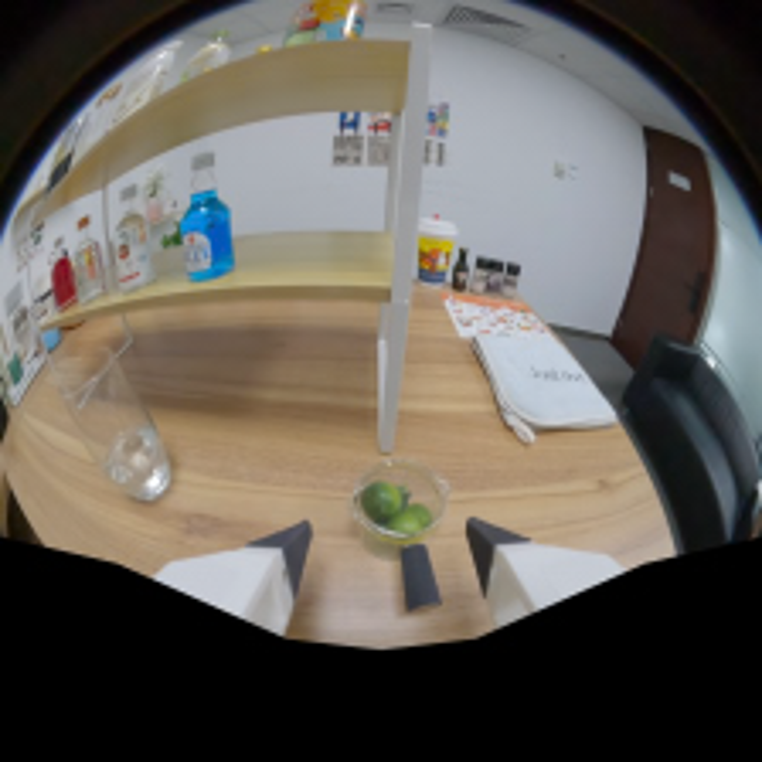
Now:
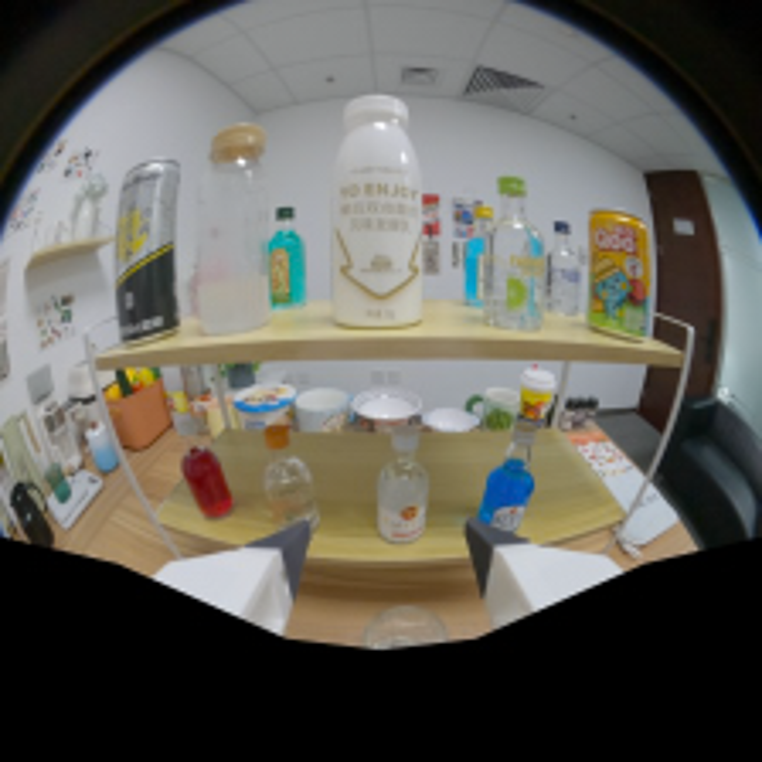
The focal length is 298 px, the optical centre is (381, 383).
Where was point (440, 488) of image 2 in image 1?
hidden
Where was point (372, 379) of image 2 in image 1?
hidden
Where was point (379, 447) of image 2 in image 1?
hidden
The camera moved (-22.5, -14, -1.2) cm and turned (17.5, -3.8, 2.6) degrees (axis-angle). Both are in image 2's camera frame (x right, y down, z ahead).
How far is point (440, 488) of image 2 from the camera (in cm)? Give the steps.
Match in image 1: hidden, so can't triangulate
Depth by eye ≈ 27.9 cm
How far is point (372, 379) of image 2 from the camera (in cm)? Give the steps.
Match in image 1: hidden, so can't triangulate
Depth by eye ≈ 211.6 cm
